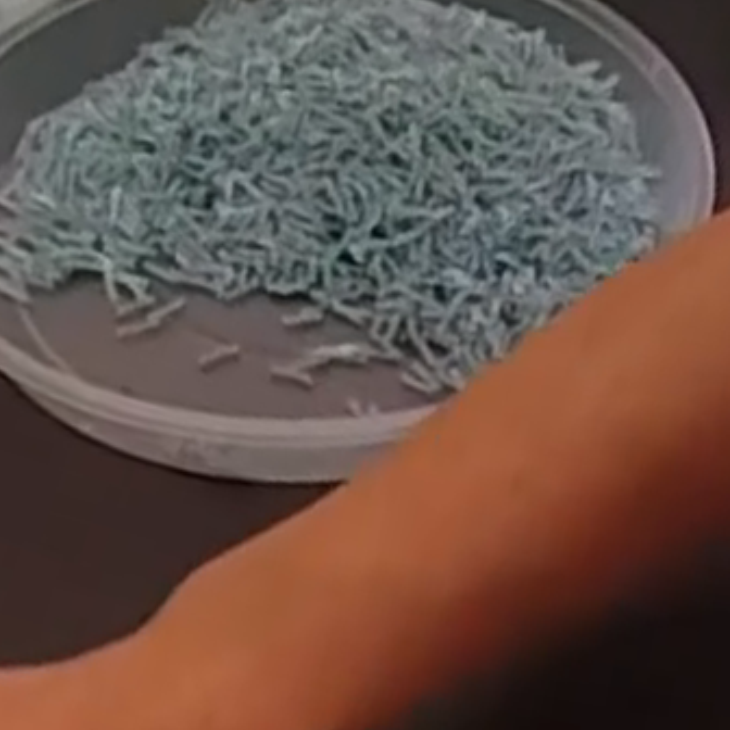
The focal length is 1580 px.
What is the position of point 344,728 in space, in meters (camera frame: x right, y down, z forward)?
(-0.003, 0.065, 0.289)

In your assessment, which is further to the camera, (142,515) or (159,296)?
(159,296)

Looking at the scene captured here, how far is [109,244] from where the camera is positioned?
48.5cm

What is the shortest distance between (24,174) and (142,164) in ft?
0.125

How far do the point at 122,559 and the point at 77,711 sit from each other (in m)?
0.141

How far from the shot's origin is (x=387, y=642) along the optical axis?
29.4cm

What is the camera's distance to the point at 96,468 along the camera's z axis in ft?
1.415

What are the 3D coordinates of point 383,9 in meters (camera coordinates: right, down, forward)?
(0.006, -0.118, 0.521)

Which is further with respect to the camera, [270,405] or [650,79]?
[650,79]

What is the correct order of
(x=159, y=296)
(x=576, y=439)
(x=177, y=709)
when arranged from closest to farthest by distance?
(x=177, y=709) → (x=576, y=439) → (x=159, y=296)

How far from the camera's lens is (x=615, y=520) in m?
0.314

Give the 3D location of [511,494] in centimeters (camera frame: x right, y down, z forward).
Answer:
(2.9, 2.5, 30.9)

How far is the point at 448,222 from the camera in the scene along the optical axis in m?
0.475

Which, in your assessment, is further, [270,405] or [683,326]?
[270,405]

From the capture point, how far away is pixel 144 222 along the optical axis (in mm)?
490

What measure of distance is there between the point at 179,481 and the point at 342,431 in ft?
0.178

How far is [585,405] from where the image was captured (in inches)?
12.65

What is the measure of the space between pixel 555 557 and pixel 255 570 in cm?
5.8

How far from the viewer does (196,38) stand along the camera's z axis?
54.7 cm

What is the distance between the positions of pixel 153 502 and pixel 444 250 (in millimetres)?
116

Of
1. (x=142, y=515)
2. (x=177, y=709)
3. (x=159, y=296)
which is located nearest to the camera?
(x=177, y=709)

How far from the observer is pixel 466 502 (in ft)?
1.009

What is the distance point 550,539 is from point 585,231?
18.2 centimetres
